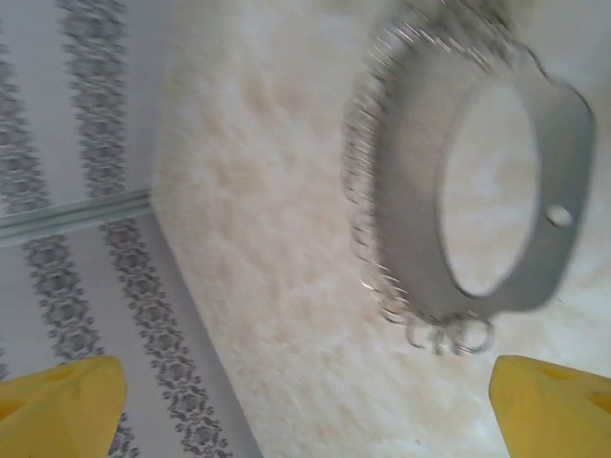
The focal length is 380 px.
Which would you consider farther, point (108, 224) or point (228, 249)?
point (108, 224)

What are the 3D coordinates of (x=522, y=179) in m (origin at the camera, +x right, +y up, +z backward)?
(0.101, 0.025, -0.173)

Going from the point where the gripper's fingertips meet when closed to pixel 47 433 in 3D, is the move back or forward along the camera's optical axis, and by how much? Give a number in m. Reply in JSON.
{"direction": "back", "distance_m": 0.025}

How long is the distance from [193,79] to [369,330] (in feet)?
1.140

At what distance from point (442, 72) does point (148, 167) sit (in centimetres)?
68.8

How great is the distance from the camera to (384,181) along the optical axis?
0.796 ft

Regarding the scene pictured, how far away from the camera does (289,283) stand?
38.5cm

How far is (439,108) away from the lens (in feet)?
0.647

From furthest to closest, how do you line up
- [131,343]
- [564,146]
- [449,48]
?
1. [131,343]
2. [449,48]
3. [564,146]

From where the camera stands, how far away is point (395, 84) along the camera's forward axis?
0.216 m

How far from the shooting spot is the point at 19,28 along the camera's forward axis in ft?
1.426

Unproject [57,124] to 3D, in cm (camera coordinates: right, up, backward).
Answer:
(-38.0, 16.6, -56.9)

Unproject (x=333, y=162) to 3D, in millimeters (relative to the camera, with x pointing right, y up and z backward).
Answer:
(21, 52, -278)

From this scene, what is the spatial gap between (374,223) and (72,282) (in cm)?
66.4

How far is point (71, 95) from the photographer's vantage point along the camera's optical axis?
53.8 cm

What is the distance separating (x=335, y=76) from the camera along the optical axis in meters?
0.252

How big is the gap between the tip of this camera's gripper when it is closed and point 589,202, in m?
0.140

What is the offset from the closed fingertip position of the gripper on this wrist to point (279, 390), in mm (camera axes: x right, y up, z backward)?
(-35, -171, -397)

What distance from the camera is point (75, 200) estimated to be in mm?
738

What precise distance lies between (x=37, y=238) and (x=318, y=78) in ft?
2.296

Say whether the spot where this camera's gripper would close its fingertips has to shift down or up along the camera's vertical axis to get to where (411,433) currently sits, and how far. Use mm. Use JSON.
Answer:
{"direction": "down", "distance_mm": 121}

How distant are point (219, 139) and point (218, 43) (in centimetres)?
10.1

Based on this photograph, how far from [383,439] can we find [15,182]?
68.6 cm

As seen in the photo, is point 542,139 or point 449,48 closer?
point 542,139

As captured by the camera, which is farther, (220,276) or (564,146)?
(220,276)

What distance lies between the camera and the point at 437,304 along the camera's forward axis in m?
0.235

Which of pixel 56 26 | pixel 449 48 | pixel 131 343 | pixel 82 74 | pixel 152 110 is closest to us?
pixel 449 48
